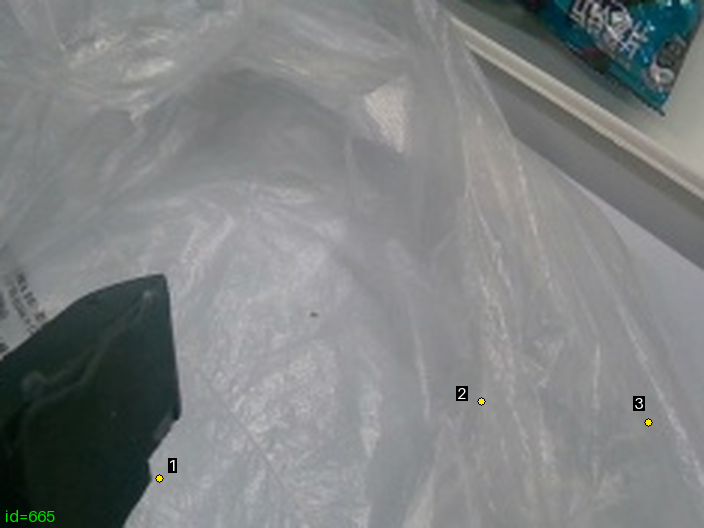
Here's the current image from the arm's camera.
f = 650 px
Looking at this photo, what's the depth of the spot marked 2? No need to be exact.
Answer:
19 centimetres.
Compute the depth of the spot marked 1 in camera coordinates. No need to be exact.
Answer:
19 centimetres.
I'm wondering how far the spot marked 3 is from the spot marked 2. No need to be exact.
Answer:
5 centimetres.
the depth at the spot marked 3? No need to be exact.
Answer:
18 centimetres.
